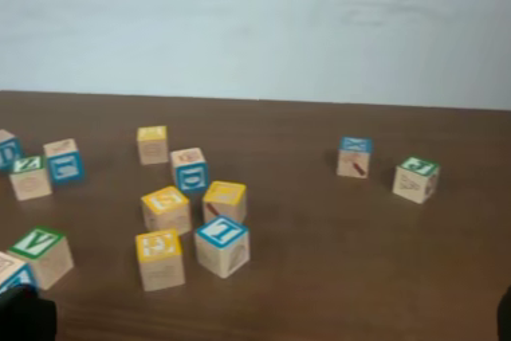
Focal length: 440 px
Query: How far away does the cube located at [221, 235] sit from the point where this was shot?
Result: About 13.0 inches.
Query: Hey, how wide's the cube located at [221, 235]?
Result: About 1.6 inches.
